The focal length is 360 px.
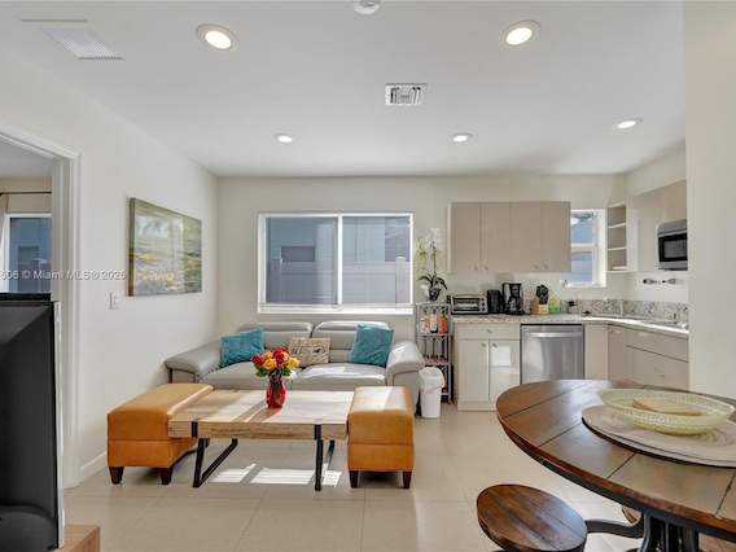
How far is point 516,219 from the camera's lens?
399 cm

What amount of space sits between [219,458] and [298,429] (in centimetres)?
86

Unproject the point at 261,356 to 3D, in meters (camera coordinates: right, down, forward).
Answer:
(-0.75, 0.57, 2.56)

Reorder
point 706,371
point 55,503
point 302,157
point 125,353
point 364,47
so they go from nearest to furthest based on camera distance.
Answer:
point 55,503
point 706,371
point 364,47
point 125,353
point 302,157

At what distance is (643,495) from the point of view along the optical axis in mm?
715

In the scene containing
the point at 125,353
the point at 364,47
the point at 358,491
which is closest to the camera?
the point at 364,47

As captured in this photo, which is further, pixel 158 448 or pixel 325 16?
pixel 158 448

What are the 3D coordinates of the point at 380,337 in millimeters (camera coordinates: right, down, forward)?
(133, 644, 3793)

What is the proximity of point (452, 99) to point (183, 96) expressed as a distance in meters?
1.83

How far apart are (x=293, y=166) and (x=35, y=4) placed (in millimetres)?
2399

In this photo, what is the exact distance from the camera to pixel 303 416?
93.7 inches

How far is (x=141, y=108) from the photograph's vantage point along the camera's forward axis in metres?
2.66

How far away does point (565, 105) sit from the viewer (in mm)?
2563

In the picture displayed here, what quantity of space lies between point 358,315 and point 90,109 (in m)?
3.04

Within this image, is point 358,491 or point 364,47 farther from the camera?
point 358,491

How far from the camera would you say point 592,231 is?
4.39 meters

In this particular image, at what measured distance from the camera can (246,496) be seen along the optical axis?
226cm

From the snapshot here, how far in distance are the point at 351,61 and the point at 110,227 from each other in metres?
2.12

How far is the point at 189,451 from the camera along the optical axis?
286 centimetres

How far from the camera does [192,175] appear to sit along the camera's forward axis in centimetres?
386

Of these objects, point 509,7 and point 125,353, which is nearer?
point 509,7

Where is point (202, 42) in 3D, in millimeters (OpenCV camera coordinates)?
(-860, -1221, 1905)

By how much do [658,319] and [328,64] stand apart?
391cm
